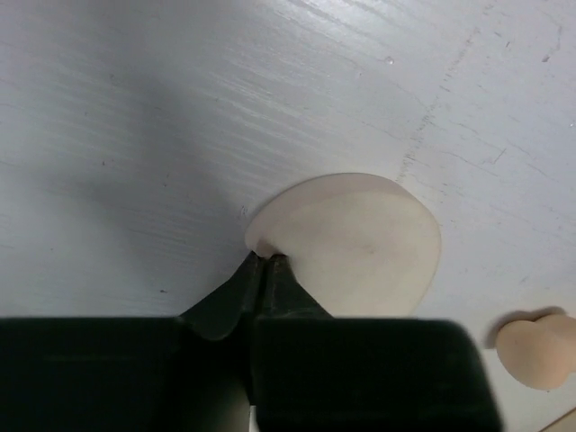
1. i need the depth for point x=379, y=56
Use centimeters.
It's roughly 11.1 centimeters from the lens.
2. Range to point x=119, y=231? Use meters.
I'd estimate 0.131 meters.
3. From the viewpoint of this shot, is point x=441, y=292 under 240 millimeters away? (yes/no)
yes
